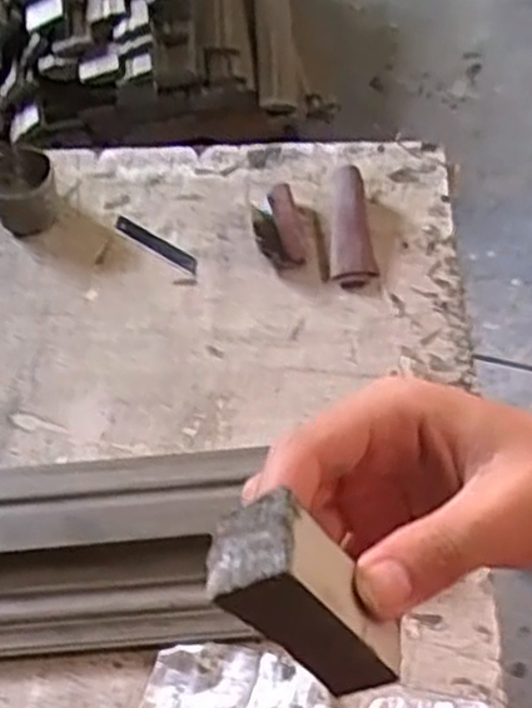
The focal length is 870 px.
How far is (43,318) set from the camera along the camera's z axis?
32.95 inches

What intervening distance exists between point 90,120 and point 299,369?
4.422ft

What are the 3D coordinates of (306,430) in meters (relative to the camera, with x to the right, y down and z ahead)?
(0.012, 0.024, 0.265)

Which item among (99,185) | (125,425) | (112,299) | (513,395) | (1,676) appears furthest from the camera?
(513,395)

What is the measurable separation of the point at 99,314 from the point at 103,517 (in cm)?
23.1

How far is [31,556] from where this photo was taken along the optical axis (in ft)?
2.201

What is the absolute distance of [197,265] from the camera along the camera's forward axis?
85.6 cm

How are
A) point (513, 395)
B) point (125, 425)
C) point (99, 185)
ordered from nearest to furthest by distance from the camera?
point (125, 425), point (99, 185), point (513, 395)

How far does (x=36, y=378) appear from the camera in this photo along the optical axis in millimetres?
800

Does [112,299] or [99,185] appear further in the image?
[99,185]

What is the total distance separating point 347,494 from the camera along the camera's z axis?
0.959 feet

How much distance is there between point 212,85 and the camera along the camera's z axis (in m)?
1.973

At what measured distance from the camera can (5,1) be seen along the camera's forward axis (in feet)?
6.202

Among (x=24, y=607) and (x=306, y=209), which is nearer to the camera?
(x=24, y=607)

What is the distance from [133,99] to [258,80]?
0.280m

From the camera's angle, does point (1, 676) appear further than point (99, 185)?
No

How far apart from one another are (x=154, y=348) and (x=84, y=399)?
7.8 centimetres

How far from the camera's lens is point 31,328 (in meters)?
0.834

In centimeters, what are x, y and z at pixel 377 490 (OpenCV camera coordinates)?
(3.9, 4.8, 29.3)

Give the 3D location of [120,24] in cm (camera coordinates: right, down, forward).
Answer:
(-28.6, -65.6, 186.6)

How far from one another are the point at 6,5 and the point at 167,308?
4.311ft

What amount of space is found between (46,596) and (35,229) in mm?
389

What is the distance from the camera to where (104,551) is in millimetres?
667
